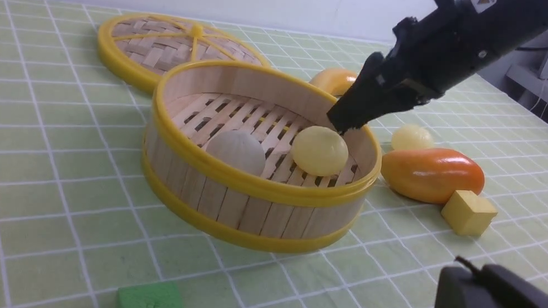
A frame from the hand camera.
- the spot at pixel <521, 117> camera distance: 96.9 centimetres
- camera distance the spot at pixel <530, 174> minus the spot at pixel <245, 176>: 36.5 centimetres
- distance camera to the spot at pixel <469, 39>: 36.9 centimetres
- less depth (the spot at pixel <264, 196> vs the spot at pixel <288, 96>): the spot at pixel <264, 196>
